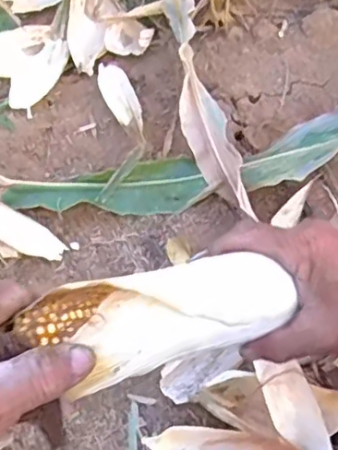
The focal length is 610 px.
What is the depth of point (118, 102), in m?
0.973
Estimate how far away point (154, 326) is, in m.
0.337
